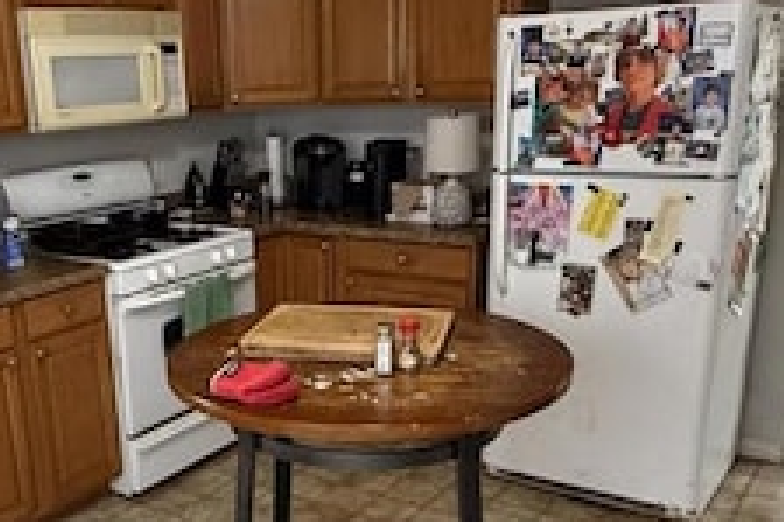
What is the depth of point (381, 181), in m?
4.031
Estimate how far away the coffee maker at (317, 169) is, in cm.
417.0
